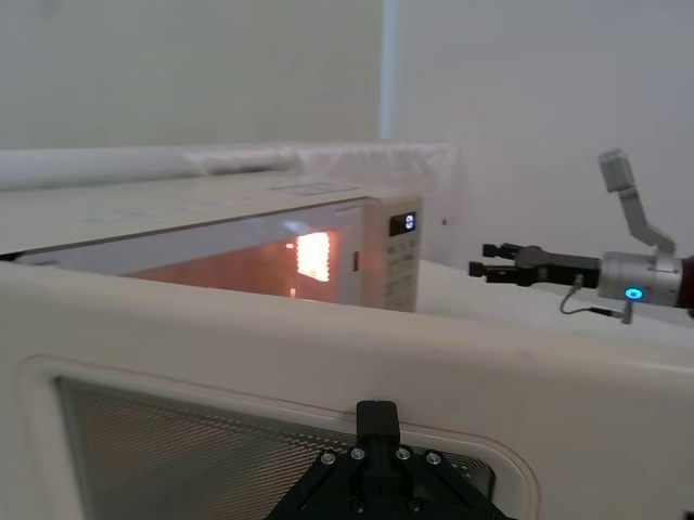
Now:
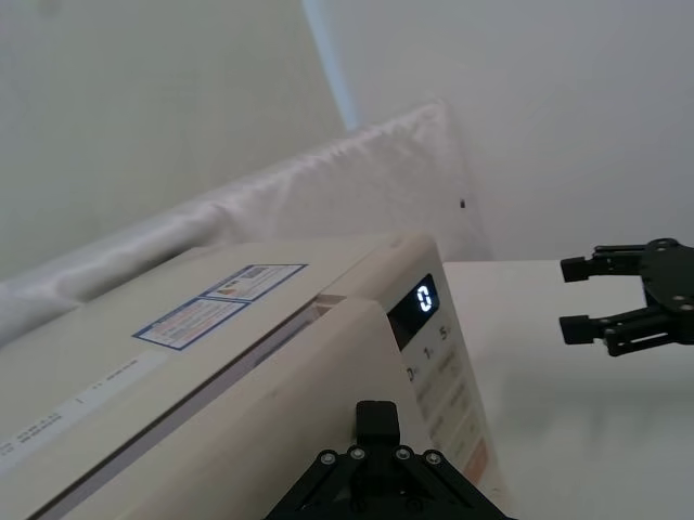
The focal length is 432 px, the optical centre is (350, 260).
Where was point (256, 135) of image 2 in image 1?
[320, 118]
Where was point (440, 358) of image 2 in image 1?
[406, 253]
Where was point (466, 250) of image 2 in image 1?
[435, 257]
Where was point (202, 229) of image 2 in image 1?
[281, 162]
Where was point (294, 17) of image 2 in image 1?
[374, 46]
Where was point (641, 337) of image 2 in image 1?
[501, 276]
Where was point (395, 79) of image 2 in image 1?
[428, 116]
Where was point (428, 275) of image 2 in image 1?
[414, 212]
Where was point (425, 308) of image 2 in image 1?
[408, 226]
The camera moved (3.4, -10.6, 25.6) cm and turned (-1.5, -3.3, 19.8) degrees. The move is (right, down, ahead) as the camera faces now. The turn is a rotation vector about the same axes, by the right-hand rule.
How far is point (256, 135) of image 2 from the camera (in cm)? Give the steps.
Same point in image 1: (320, 118)
Lens distortion: small
With the camera's turn undone = (320, 118) rotated by (1.5, 3.3, -19.8) degrees = (296, 121)
Disparity in x = 296 - 256 = 40 px
Pixels from centre = 296 - 350 = -54 px
Depth = (focal length · move right - pixels from centre · move ahead) / disparity = (432 · 3.4 - (-54) · 25.6) / 40 = (1468.8 - (-1382.4)) / 40 = 2851.2 / 40 = 71.3 cm
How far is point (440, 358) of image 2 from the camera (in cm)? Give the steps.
Same point in image 1: (406, 253)
Lens distortion: small
With the camera's turn undone = (406, 253) rotated by (1.5, 3.3, -19.8) degrees = (423, 219)
Disparity in y = 219 - 358 = -139 px
Pixels from centre = 219 - 260 = -41 px
Depth = (focal length · move down - pixels from centre · move ahead) / disparity = (432 · (-10.6) - (-41) · 25.6) / (-139) = (-4579.2 - (-1049.6)) / (-139) = -3529.6 / (-139) = 25.4 cm
